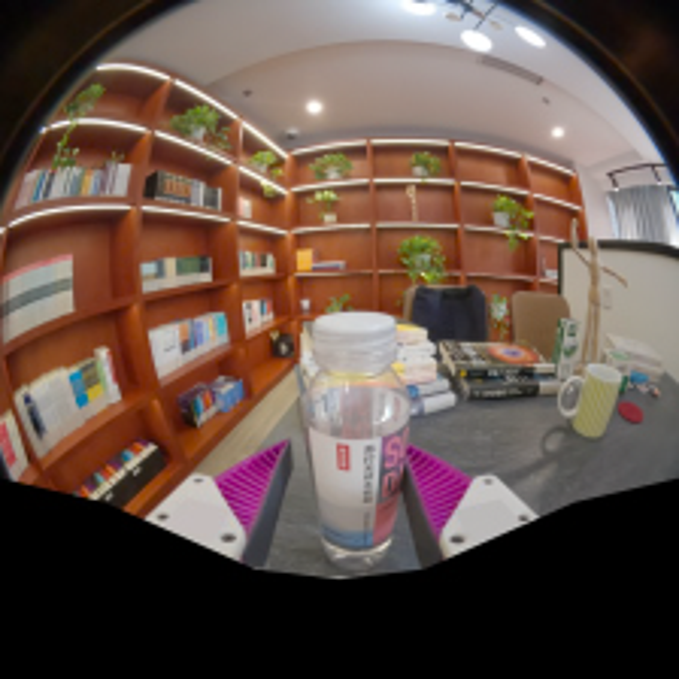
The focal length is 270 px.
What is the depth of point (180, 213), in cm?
115.7
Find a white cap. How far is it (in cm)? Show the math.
Location: (344, 341)
Endpoints: (313, 342), (395, 342)
Apparent size = 395 - 313 = 82 px
Real size: about 3.4 cm
Distance = focal length * real size / apparent size = 270 * 3.4 / 82 = 11.2 cm
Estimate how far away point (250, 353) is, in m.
2.39
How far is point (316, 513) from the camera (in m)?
0.21
